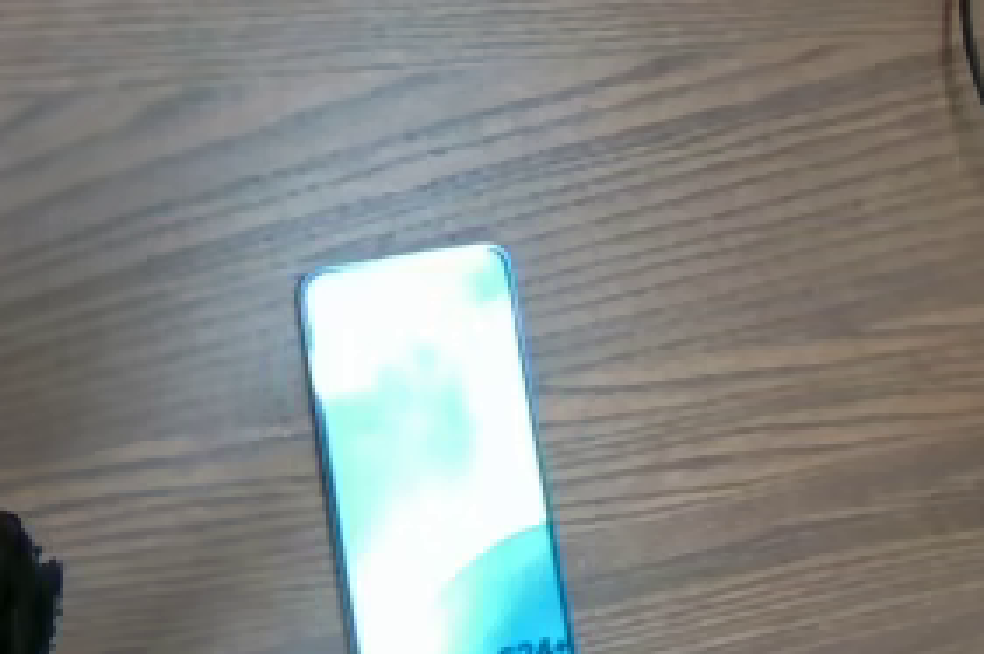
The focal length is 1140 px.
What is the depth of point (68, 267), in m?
0.378
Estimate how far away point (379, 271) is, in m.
0.404
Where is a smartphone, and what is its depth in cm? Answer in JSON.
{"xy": [421, 382], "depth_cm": 40.2}
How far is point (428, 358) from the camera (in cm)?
40.5
